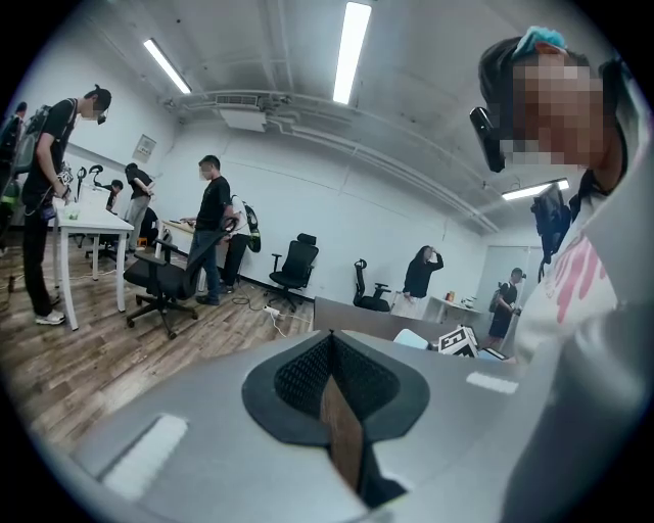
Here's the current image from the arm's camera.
Comparing how far the spot at column 388, row 301 and the spot at column 290, row 307 are from the camera, the nearer is the spot at column 290, row 307.
The z-distance from the camera to the spot at column 211, row 276 is 1.55 meters.
Looking through the camera, the spot at column 383, row 162 is about 2.33 meters away.
The range from the camera to the spot at column 444, row 248 is 2.98 meters.
The straight-line distance between the spot at column 290, row 307 and the spot at column 444, row 248 is 3.39 meters.
The depth at the spot at column 321, row 241 is 2.78 meters.
The camera is separated from the spot at column 435, row 174 by 2.74 meters.
